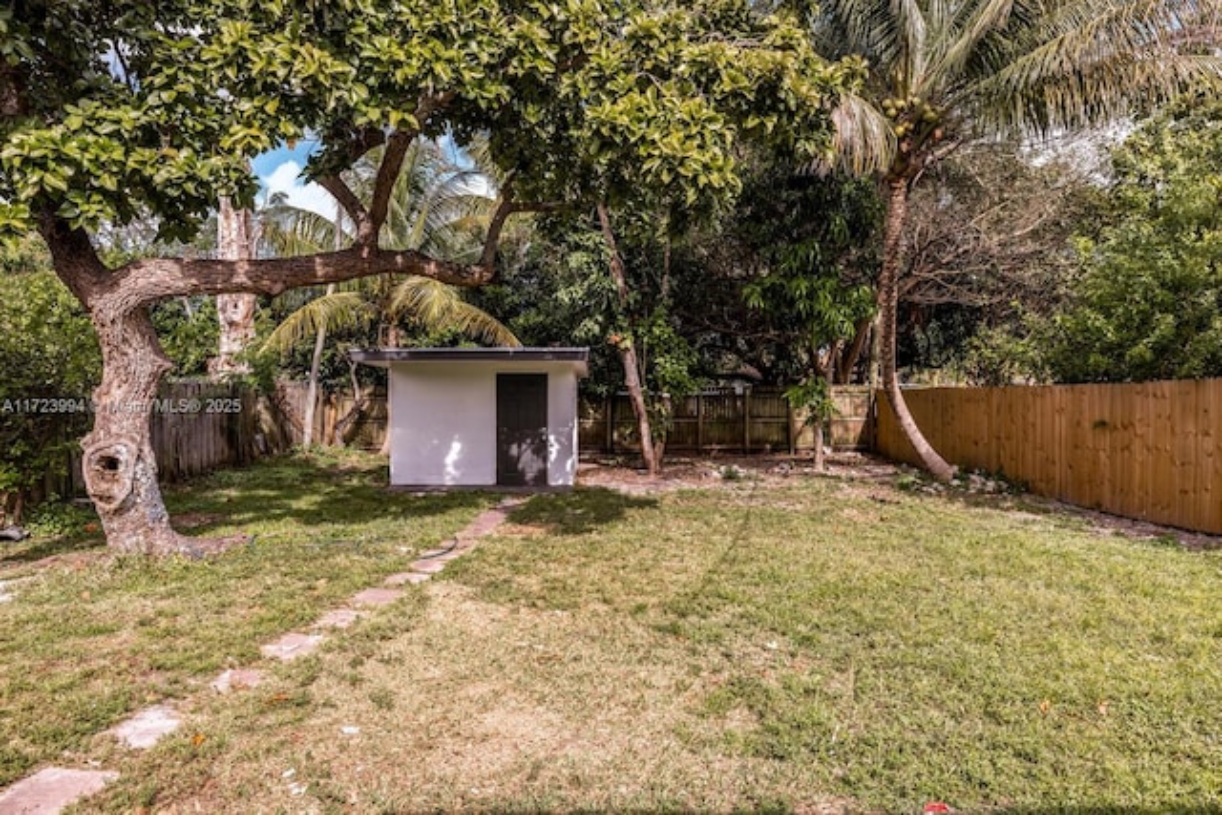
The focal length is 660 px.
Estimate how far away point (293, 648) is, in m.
3.634
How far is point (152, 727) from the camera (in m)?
2.770
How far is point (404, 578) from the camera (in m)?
4.996
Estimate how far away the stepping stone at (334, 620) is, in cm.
407.4
